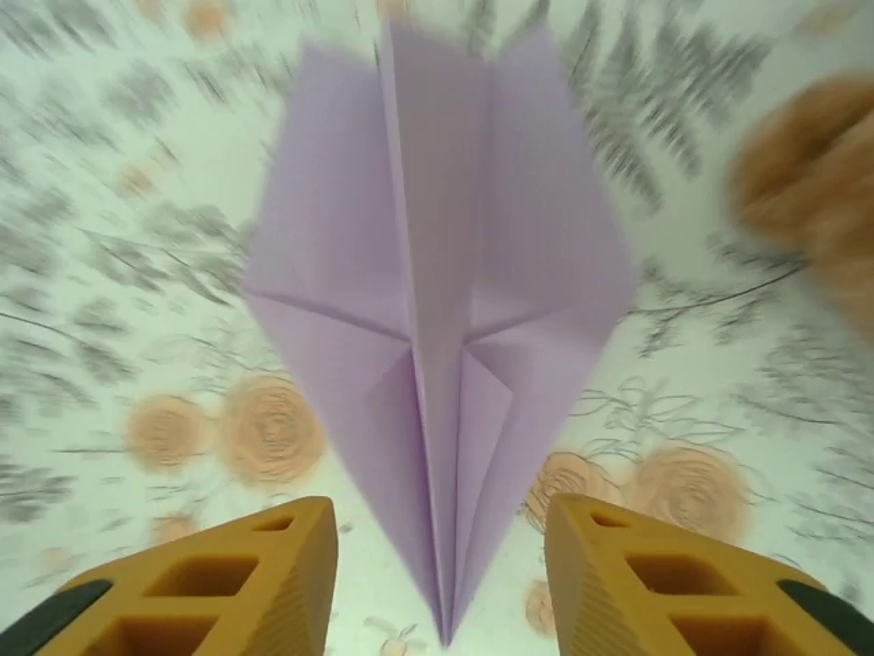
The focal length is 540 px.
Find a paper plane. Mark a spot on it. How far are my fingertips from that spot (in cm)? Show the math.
Where the fingertips would meet: at (441, 523), depth ≈ 9.4 cm
Paper plane: at (437, 315), depth ≈ 18.1 cm
Ahead = object depth - fingertip depth = 18.1 - 9.4 = 8.7 cm
Right of the fingertips ≈ -0.1 cm
Down from the fingertips ≈ -3.8 cm
Total distance = sqrt(ahead^2 + right^2 + down^2) = sqrt(8.7^2 + (-0.1)^2 + (-3.8)^2) = 9.5 cm
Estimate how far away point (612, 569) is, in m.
0.067
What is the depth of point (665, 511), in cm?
18.1
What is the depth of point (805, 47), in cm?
18.7
